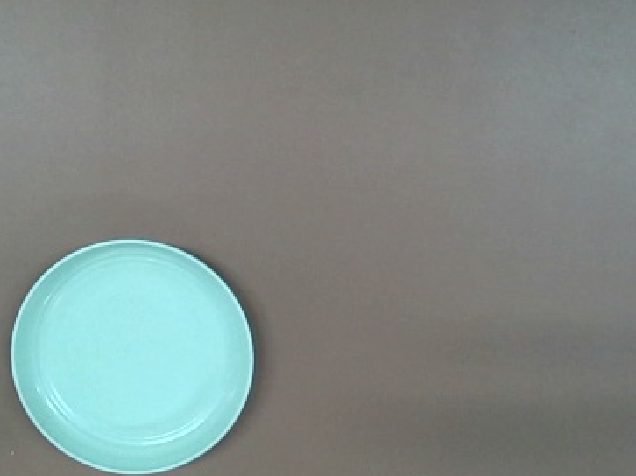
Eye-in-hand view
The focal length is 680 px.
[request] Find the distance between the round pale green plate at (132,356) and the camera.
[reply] 57.4 cm.
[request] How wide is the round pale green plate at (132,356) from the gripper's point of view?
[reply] 20.0 cm.
